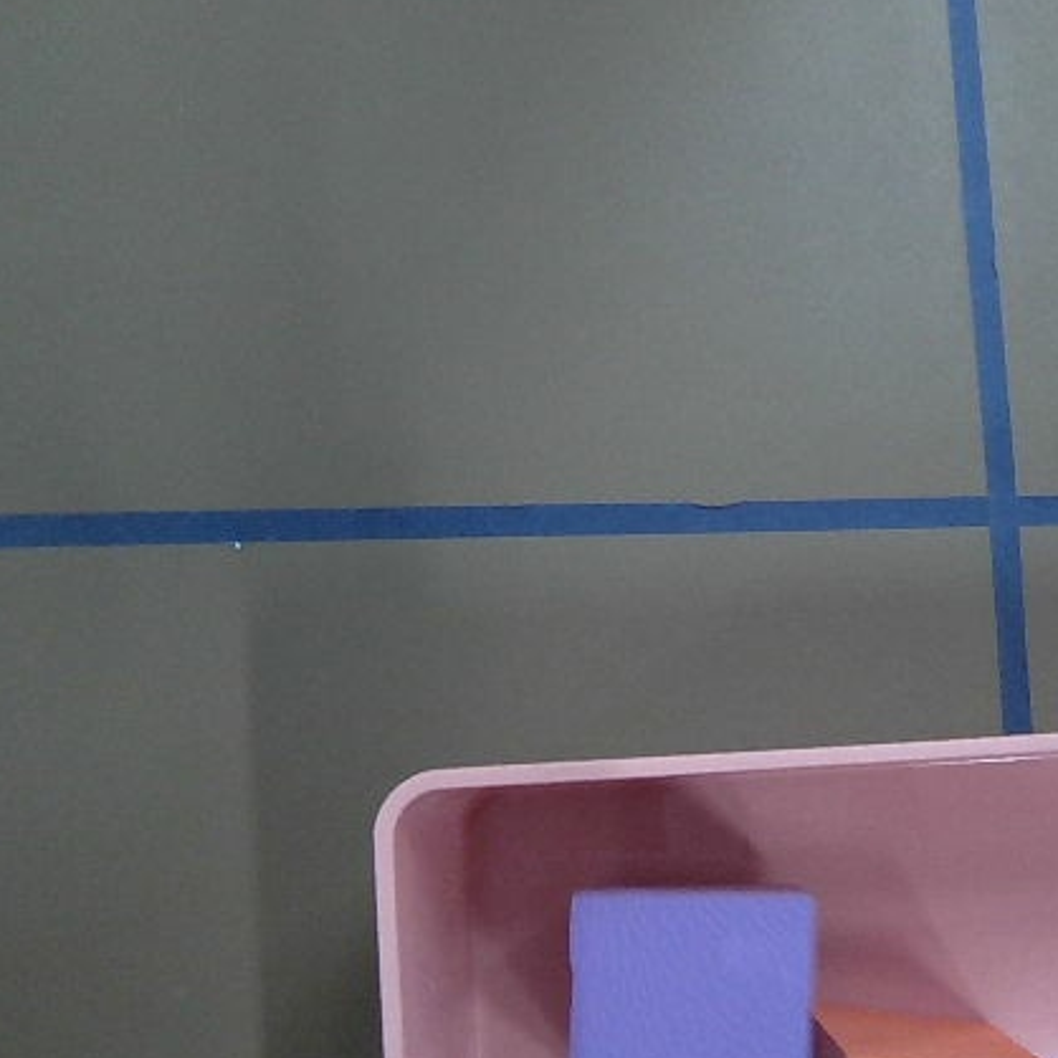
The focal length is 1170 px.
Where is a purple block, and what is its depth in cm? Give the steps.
Location: (692, 980)
Opposite edges: (573, 1019), (811, 1022)
Size in the image = √((811 - 573)² + (1022 - 1019)²) = 238 px
True size ≈ 6.1 cm
Distance from the camera = focal length · true size / size in the image = 1170 · 6.1 / 238 = 30.0 cm
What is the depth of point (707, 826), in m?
0.367
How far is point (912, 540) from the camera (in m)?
0.387
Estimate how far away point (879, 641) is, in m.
0.383
